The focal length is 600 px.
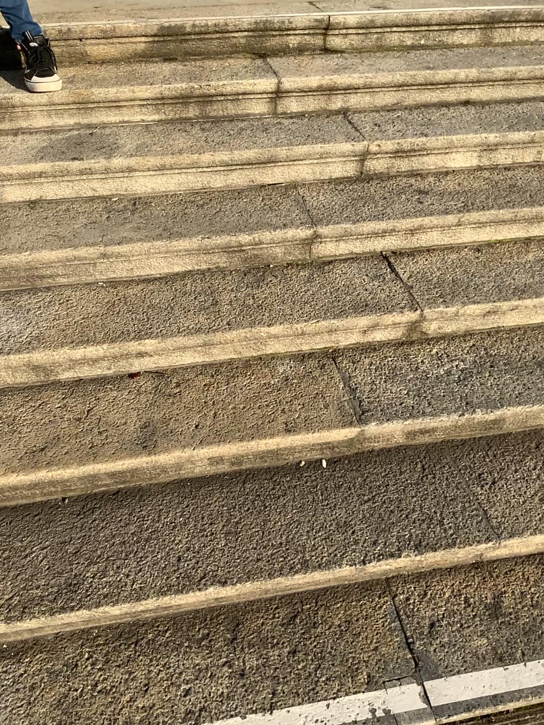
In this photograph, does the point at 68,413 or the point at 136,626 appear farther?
the point at 68,413

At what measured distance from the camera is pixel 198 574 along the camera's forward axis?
1379mm

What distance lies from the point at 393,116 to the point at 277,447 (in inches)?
54.7

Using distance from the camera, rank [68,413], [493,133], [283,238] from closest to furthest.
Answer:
[68,413] < [283,238] < [493,133]

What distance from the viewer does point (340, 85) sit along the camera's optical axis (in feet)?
7.25

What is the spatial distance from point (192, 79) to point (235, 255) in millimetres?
788

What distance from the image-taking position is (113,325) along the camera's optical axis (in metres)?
1.71

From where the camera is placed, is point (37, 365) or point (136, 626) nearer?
point (136, 626)

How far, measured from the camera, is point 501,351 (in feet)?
5.92

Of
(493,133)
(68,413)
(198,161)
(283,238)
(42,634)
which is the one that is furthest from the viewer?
(493,133)

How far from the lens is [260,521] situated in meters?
1.50

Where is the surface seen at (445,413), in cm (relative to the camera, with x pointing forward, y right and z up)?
(163, 47, -16)

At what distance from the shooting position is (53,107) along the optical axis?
7.11ft

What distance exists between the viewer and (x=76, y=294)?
1.83 meters

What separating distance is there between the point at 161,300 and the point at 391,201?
84 centimetres

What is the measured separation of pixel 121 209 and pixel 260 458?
37.5 inches

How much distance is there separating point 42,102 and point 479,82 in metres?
1.64

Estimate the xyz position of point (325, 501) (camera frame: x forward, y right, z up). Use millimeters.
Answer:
(1552, 142, -379)

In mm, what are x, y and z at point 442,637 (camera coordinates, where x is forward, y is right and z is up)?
(1394, 398, -657)

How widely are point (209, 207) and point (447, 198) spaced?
80cm

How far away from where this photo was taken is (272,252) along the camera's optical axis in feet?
6.20

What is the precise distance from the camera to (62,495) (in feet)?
5.16

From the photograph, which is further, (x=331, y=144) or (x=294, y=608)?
(x=331, y=144)
